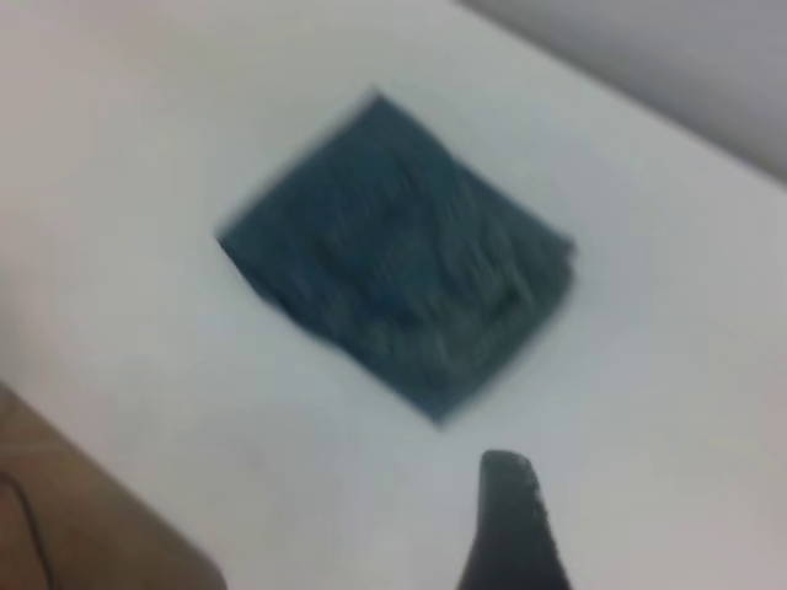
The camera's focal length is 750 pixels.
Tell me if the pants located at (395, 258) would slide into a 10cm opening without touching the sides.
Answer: no
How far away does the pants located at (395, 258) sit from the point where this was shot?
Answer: 25.2in
